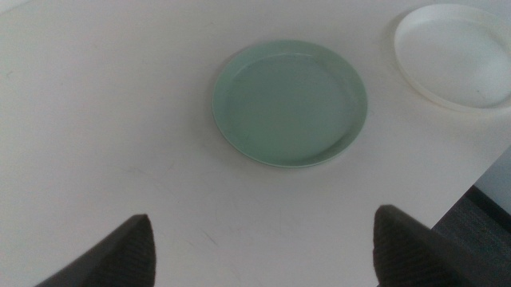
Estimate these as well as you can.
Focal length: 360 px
How wide is the shallow mint green bowl, so I know how far to open the claw? Tell me briefly.
Edge to edge, the shallow mint green bowl spans 19.2 centimetres.
